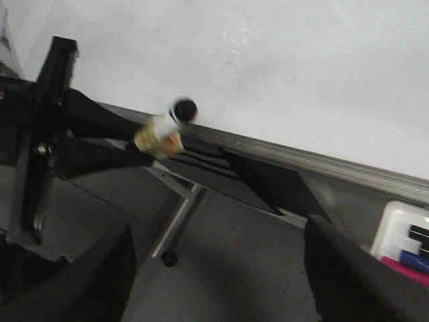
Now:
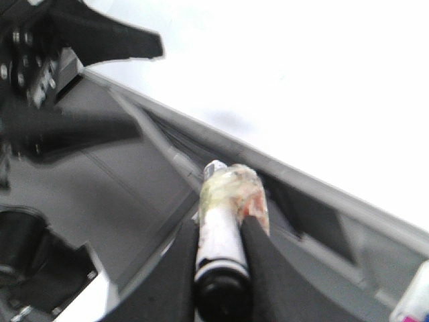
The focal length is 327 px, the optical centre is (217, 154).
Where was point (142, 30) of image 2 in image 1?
moved
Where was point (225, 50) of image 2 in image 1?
[163, 35]
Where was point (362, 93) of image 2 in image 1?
[292, 49]
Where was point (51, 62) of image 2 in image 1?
moved
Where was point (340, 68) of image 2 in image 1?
[269, 30]
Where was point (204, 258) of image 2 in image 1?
moved
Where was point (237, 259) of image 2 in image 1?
moved
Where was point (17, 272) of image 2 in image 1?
moved
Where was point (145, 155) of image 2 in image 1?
hidden
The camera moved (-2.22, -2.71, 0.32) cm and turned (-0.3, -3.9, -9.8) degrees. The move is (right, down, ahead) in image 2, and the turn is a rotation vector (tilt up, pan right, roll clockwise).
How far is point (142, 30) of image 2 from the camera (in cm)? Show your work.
Match in image 1: it moved, so can't triangulate
Depth ~ 22.7 cm
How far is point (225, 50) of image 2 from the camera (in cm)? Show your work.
Match in image 1: (163, 35)
Lens distortion: small
With the camera's turn undone = (163, 35) rotated by (0.3, 3.9, 9.8) degrees = (206, 28)
Parallax in y = 28 - 50 = -22 px
Pixels from centre = 28 - 154 = -126 px
Depth = (focal length * move down - pixels from centre * move ahead) / parallax = (327 * (-2.71) - (-126) * 0.32) / (-22) = (-886.17 - (-40.32)) / (-22) = -845.85 / (-22) = 38.4 cm
